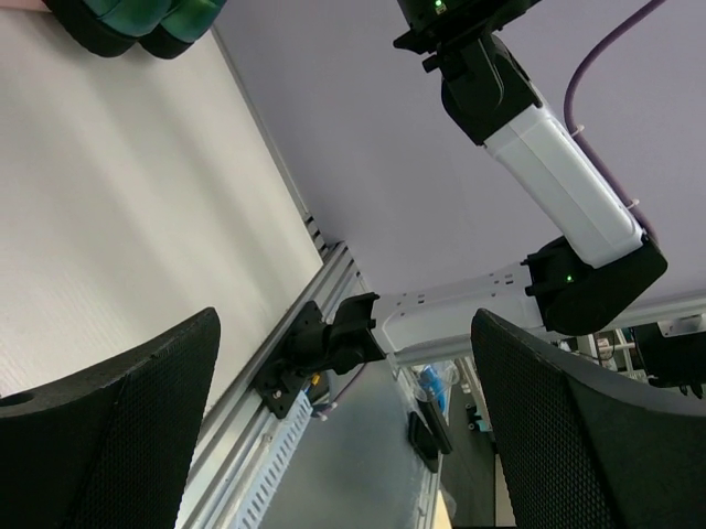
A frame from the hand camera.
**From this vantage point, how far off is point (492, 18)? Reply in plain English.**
The camera is 30.1 cm from point (492, 18).

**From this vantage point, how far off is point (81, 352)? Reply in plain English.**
The camera is 36.2 cm from point (81, 352).

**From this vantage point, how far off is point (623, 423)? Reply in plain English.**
The camera is 6.5 cm from point (623, 423).

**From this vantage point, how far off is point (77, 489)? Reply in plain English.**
The camera is 6.8 cm from point (77, 489).

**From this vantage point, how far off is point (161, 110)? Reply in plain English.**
The camera is 52.3 cm from point (161, 110).

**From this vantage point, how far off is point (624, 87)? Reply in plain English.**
The camera is 62.7 cm from point (624, 87).

